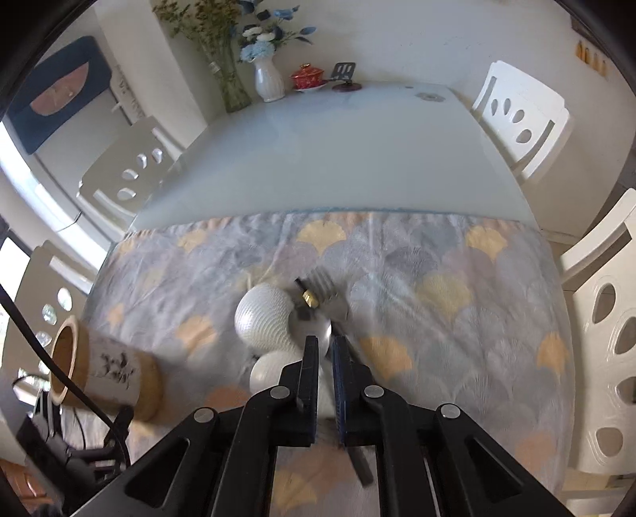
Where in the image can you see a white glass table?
(338, 151)

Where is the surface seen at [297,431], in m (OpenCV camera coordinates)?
(-0.007, 0.044, 0.062)

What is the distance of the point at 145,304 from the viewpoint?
11.26 inches

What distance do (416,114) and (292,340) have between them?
0.540 m

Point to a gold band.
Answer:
[310, 298]

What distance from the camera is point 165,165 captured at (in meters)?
0.599

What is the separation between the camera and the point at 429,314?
21.0cm

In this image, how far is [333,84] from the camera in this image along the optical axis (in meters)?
0.599

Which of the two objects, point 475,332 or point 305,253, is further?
point 305,253

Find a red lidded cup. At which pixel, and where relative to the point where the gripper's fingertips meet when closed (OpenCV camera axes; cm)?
(308, 78), offset (-3.5, -65.5, 42.2)

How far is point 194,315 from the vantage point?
260 millimetres

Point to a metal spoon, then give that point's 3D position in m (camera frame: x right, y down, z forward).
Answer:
[318, 328], at (-0.001, 0.043, 0.226)

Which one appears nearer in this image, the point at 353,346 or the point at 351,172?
the point at 353,346

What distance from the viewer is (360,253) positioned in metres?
0.256

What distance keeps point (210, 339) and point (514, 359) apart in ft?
1.018

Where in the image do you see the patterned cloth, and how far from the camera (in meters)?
(437, 278), 0.225 meters

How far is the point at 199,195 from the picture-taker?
0.400 metres

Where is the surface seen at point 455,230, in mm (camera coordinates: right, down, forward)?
(155, -60, 245)

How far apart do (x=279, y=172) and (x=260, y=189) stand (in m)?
0.048

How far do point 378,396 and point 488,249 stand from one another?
0.791 ft

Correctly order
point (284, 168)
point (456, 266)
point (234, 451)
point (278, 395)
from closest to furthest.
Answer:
point (234, 451) < point (278, 395) < point (456, 266) < point (284, 168)

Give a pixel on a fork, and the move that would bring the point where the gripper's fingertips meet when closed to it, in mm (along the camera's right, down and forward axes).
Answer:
[324, 280], offset (4, -38, 120)

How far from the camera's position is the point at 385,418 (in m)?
0.061
